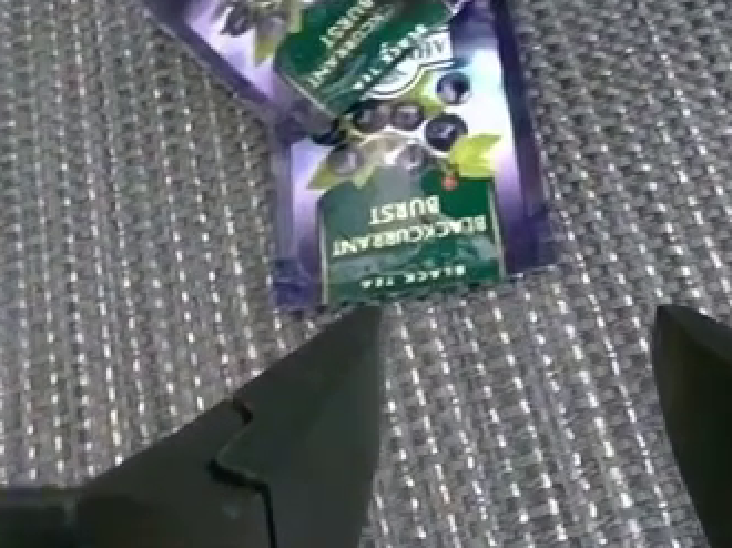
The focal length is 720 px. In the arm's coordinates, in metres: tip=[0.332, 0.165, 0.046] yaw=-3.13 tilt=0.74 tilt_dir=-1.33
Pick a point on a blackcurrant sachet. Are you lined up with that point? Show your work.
Blackcurrant sachet: pixel (389, 176)
Where the gripper would land if lowered vertically: (562, 378)
Offset right in the picture ≈ -0.040 m
Offset up in the picture ≈ 0.049 m
Picture right, in the arm's axes = (cos(yaw), sin(yaw)) = (cos(-3.13), sin(-3.13)) = (-1.000, -0.012)
Picture up, in the arm's axes = (-sin(yaw), cos(yaw)) = (0.012, -1.000)
Move = offset right × picture right + offset up × picture up = -0.040 × (-1.000, -0.012) + 0.049 × (0.012, -1.000) = (0.041, -0.049) m
Target = tip + move = (0.332, 0.165) + (0.041, -0.049) = (0.373, 0.116) m
Distance to move = √(0.041² + (-0.049)²) = 0.064 m
Lined up (within 0.02 m)? 0.064 ≥ 0.02, so no
